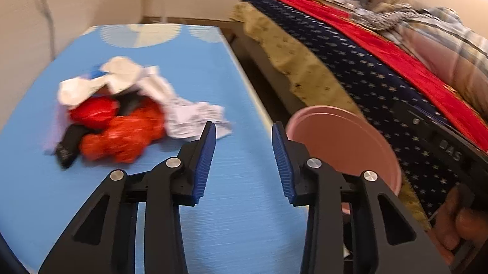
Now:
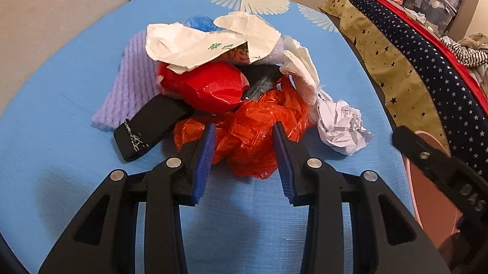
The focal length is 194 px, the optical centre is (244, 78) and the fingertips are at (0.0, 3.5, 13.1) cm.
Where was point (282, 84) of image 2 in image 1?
[146, 101]
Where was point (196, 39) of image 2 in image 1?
[85, 86]
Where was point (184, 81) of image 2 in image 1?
[78, 113]
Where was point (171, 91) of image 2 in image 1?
[76, 121]
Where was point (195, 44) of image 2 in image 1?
[82, 90]
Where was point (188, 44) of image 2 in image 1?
[81, 90]
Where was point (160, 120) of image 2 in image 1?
[75, 138]
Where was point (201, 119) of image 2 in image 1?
[93, 133]
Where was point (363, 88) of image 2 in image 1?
[233, 86]
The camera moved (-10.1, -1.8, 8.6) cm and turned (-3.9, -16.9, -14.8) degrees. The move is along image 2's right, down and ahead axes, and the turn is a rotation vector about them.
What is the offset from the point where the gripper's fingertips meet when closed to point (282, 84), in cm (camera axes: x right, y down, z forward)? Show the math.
Match in image 1: (146, 101)
Lens distortion: too large to triangulate
Depth by eye ≈ 18.7 cm
Right of the camera = (x - centre x) · depth / focal length = (282 - 244) · 18.7 / 194 = 3.7 cm
Down from the camera = (y - centre y) · depth / focal length = (84 - 78) · 18.7 / 194 = 0.6 cm
From the fingertips = (right, down, depth) - fingertips = (3.7, 0.6, 18.7) - (0.0, 3.5, 13.1) = (3.7, -2.9, 5.6) cm
Between the fingers? no
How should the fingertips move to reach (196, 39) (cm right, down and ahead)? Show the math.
Match in image 1: (85, 86)
Lens distortion: too large to triangulate
Depth by eye ≈ 15.5 cm
Right of the camera ≈ -4.0 cm
Down from the camera ≈ -3.2 cm
From the fingertips = (right, down, depth) - fingertips = (-4.0, -3.2, 15.5) - (0.0, 3.5, 13.1) = (-4.0, -6.7, 2.4) cm
Between the fingers? no
